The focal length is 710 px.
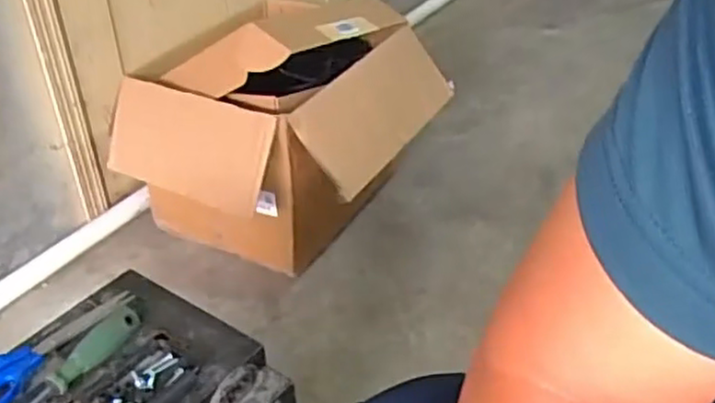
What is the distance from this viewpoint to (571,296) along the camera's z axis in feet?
0.82

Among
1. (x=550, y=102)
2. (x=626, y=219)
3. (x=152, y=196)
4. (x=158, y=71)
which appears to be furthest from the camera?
(x=550, y=102)

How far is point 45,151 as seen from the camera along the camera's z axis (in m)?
1.10

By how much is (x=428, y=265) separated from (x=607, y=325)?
3.035 feet

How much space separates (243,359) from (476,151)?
0.96 m

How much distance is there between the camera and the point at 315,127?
100.4 cm

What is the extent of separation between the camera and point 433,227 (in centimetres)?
123.1

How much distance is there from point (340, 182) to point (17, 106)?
19.71 inches

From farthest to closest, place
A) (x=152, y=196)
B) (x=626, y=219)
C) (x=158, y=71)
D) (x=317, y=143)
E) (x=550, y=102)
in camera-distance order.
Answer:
(x=550, y=102) → (x=152, y=196) → (x=158, y=71) → (x=317, y=143) → (x=626, y=219)

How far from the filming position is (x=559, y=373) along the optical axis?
10.06 inches

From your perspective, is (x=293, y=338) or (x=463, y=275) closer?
(x=293, y=338)

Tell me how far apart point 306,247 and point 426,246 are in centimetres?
20.4

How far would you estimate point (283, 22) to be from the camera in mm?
1014

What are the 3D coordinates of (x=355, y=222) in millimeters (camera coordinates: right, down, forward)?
(-4, 36, 1223)

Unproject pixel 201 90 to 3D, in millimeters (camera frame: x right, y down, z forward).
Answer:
(-229, -162, 1031)

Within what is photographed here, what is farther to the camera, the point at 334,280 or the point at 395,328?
the point at 334,280

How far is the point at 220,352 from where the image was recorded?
55.9 centimetres

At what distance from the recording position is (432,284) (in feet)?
3.71

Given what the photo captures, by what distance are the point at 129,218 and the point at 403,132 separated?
0.51m

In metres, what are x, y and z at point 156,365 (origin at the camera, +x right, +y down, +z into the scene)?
(-0.158, 0.129, 0.545)

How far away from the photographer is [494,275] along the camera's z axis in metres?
1.13

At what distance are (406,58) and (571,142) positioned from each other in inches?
18.13

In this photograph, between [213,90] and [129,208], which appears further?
[129,208]
